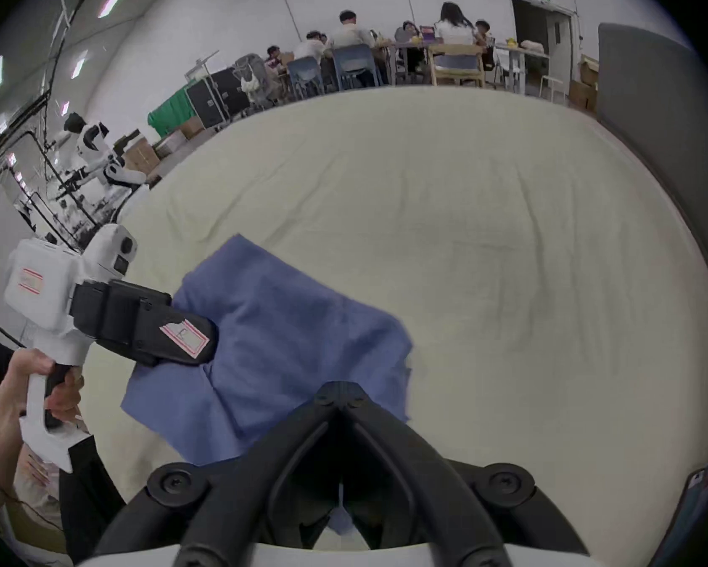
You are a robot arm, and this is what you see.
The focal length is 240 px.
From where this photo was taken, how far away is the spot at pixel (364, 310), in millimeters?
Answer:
199 mm
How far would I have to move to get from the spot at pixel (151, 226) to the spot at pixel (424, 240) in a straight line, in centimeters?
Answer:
69.1 cm
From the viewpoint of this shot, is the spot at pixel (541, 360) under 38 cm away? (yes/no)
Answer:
yes
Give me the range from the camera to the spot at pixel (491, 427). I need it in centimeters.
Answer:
14.1 cm
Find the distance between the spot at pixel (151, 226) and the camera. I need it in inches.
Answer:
19.4 in
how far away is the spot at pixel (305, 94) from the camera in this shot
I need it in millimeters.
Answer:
3016 mm
